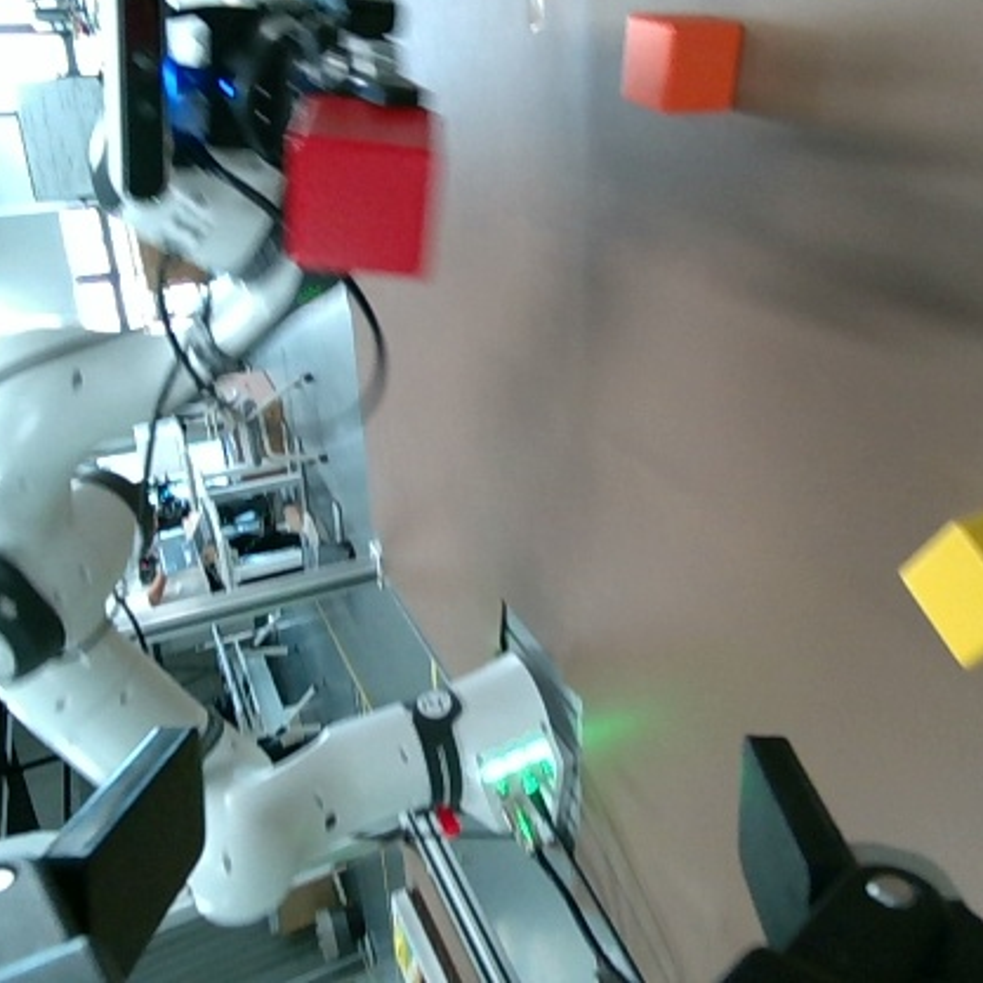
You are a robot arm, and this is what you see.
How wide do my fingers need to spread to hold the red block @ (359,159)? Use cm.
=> roughly 5.6 centimetres
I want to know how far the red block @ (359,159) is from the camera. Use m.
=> It's about 0.346 metres away.
